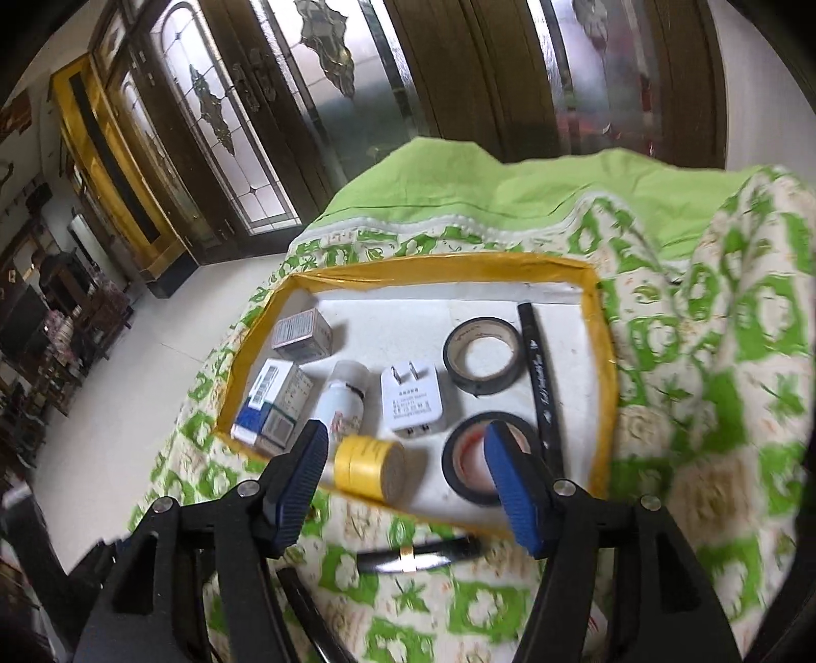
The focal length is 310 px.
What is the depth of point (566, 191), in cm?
28.3
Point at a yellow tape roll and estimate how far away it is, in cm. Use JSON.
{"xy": [370, 468], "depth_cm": 16.9}
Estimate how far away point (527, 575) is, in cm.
13.3
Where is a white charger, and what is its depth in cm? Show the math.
Position in the image: (412, 399)
Edge pixels: (404, 361), (416, 436)
Apparent span = √((416 - 404)² + (436 - 361)²) = 76 px
Physical span ≈ 5.4 cm
Distance from the camera = focal length × physical span / apparent span = 310 × 5.4 / 76 = 22.0 cm
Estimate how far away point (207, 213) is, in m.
1.70
